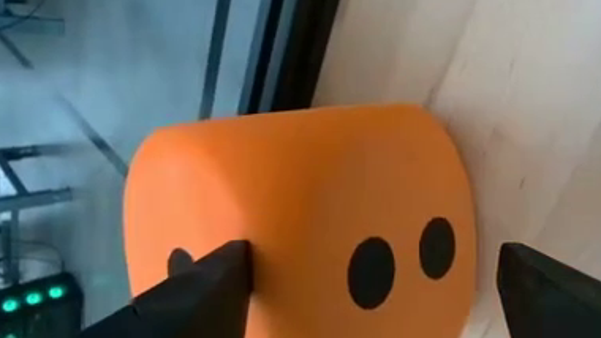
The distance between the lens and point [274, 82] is 8.5 in.
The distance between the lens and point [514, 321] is 3.8 in.
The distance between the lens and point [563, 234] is 5.6 in.
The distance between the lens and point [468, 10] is 6.2 in.
